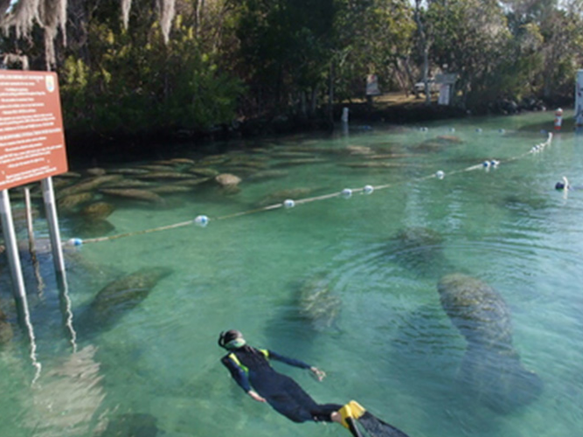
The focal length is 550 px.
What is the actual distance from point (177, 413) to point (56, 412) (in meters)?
1.06

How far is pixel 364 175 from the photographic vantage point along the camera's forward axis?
14.9 meters

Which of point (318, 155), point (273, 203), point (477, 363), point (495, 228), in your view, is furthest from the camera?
point (318, 155)

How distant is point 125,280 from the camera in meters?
7.63

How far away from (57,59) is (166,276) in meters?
15.1

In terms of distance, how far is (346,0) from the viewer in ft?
81.7

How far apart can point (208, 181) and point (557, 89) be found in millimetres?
30464

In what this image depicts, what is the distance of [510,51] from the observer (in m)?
29.2

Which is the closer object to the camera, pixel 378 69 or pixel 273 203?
pixel 273 203

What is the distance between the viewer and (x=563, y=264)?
7658mm

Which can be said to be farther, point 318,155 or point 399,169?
point 318,155

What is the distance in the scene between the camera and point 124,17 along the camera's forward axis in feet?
46.5

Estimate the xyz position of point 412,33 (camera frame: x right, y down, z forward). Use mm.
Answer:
(6316, -9607, 28530)

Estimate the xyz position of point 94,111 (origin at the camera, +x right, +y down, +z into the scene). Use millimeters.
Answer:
(-7079, -3855, 19977)

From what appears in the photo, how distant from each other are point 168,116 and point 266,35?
272 inches

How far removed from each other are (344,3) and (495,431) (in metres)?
23.6

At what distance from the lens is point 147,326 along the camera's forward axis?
636 centimetres

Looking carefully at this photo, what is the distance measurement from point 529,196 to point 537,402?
26.4 ft

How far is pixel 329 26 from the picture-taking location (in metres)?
25.6

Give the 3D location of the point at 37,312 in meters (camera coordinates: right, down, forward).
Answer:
(-3.11, 1.15, 6.81)

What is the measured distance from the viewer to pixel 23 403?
194 inches

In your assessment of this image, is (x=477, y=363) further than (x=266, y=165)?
No

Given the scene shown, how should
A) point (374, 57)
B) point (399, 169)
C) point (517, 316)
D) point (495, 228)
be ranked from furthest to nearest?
point (374, 57)
point (399, 169)
point (495, 228)
point (517, 316)
